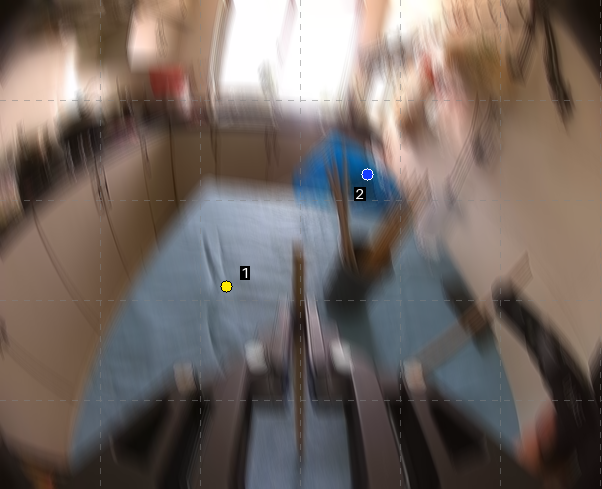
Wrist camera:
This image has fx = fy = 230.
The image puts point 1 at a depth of 357 mm.
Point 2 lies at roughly 850 mm from the camera.
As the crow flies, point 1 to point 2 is 724 mm.
